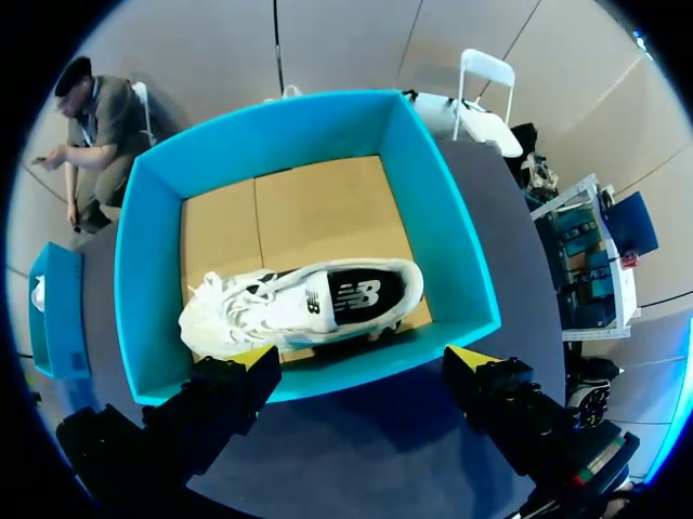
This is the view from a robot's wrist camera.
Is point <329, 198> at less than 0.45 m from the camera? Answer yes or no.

yes

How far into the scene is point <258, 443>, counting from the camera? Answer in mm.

roughly 232 mm

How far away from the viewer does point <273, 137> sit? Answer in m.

roughly 0.25 m

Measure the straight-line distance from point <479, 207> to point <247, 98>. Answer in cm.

roughly 145 cm

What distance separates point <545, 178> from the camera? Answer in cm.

roughly 119 cm

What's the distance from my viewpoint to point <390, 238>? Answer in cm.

roughly 33 cm

